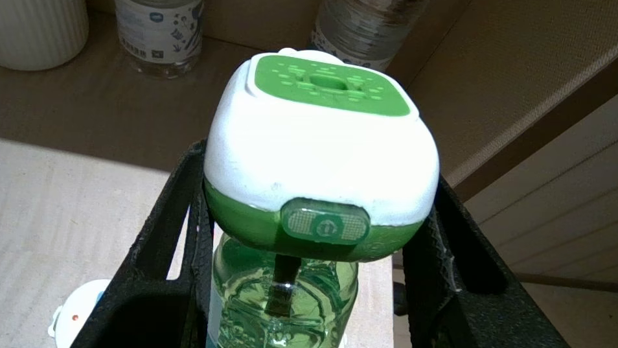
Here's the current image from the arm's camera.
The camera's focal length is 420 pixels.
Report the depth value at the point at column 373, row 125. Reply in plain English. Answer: The point at column 373, row 125 lies at roughly 7.8cm from the camera.
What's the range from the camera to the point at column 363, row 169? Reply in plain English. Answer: The estimated depth of the point at column 363, row 169 from the camera is 7.4cm.
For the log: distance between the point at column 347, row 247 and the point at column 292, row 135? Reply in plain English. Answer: The point at column 347, row 247 and the point at column 292, row 135 sit about 2.3cm from each other.
